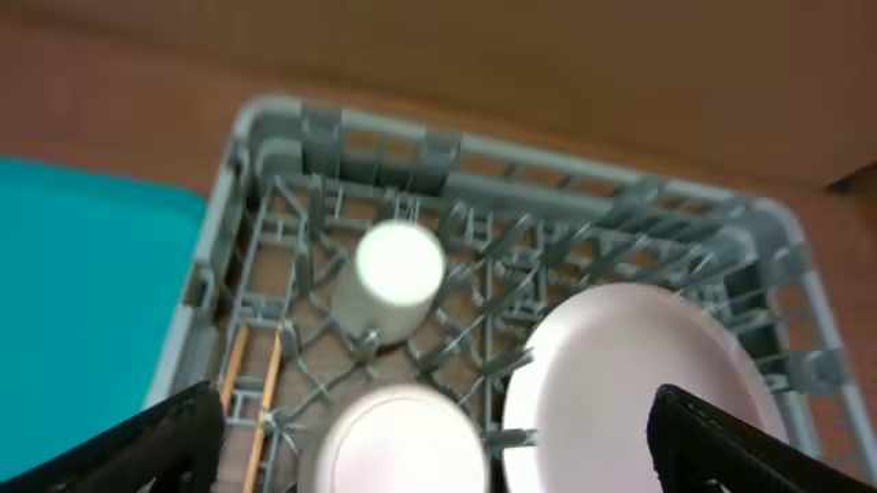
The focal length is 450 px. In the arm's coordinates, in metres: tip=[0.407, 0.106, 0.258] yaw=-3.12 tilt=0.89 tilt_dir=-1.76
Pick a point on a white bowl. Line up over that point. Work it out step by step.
White bowl: pixel (396, 445)
Where the gripper would land: (357, 434)
Error right in the picture ≈ 0.022 m
Error up in the picture ≈ -0.006 m
Picture right, in the arm's axes = (cos(yaw), sin(yaw)) = (cos(-3.12), sin(-3.12)) = (-1.000, -0.022)
Picture up, in the arm's axes = (-sin(yaw), cos(yaw)) = (0.022, -1.000)
Move = error right × picture right + error up × picture up = 0.022 × (-1.000, -0.022) + (-0.006) × (0.022, -1.000) = (-0.022, 0.006) m
New position = tip + move = (0.407, 0.106) + (-0.022, 0.006) = (0.385, 0.112) m
Distance to move = √((-0.022)² + 0.006²) = 0.023 m
Lined up before the move (within 0.02 m)? 0.023 ≥ 0.02, so no
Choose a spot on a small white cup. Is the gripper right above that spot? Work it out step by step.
Small white cup: pixel (399, 267)
Where the gripper would land: (357, 434)
Error right in the picture ≈ 0.016 m
Error up in the picture ≈ 0.094 m
Picture right, in the arm's axes = (cos(yaw), sin(yaw)) = (cos(-3.12), sin(-3.12)) = (-1.000, -0.022)
Picture up, in the arm's axes = (-sin(yaw), cos(yaw)) = (0.022, -1.000)
Move = error right × picture right + error up × picture up = 0.016 × (-1.000, -0.022) + 0.094 × (0.022, -1.000) = (-0.014, -0.094) m
New position = tip + move = (0.407, 0.106) + (-0.014, -0.094) = (0.393, 0.012) m
Distance to move = √((-0.014)² + (-0.094)²) = 0.095 m
Lined up (within 0.02 m)? 0.095 ≥ 0.02, so no
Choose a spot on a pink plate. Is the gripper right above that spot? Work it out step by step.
Pink plate: pixel (644, 384)
Where the gripper would land: (357, 434)
Error right in the picture ≈ 0.169 m
Error up in the picture ≈ 0.029 m
Picture right, in the arm's axes = (cos(yaw), sin(yaw)) = (cos(-3.12), sin(-3.12)) = (-1.000, -0.022)
Picture up, in the arm's axes = (-sin(yaw), cos(yaw)) = (0.022, -1.000)
Move = error right × picture right + error up × picture up = 0.169 × (-1.000, -0.022) + 0.029 × (0.022, -1.000) = (-0.168, -0.033) m
New position = tip + move = (0.407, 0.106) + (-0.168, -0.033) = (0.239, 0.073) m
Distance to move = √((-0.168)² + (-0.033)²) = 0.171 m
Lined up (within 0.02 m)? 0.171 ≥ 0.02, so no
